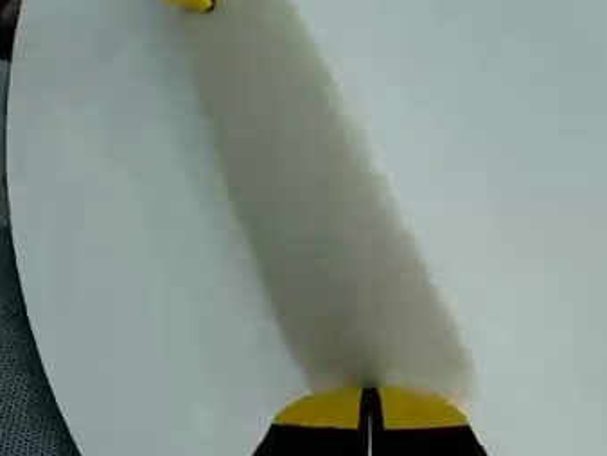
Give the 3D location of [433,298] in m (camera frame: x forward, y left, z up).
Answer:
(0.147, -0.052, -0.029)

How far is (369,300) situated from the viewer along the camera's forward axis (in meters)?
0.152

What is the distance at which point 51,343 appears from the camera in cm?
19.7

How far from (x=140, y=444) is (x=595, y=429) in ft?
0.753

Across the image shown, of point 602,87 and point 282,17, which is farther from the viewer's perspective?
point 282,17

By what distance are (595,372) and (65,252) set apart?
0.290 m

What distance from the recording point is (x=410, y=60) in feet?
0.543

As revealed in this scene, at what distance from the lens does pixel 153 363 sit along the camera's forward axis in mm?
175

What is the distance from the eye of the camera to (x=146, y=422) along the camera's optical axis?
17.2cm

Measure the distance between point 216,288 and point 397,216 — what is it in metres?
0.088

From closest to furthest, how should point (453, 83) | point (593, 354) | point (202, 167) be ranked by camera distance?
1. point (593, 354)
2. point (453, 83)
3. point (202, 167)

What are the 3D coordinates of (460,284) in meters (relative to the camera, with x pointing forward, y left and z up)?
(0.145, -0.064, -0.024)

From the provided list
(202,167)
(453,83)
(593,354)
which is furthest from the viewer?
(202,167)

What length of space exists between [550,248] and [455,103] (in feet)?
0.258

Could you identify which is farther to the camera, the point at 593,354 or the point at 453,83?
the point at 453,83

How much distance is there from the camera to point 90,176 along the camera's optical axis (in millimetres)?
205

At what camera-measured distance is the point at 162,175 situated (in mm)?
189

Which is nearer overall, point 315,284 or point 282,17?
point 315,284

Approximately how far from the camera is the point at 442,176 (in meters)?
0.154

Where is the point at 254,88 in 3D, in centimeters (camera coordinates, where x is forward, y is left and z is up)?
(18.3, 2.6, 7.0)

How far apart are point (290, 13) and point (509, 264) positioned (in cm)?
17.1

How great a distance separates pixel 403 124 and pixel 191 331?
137mm

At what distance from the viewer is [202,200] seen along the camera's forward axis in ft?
0.593
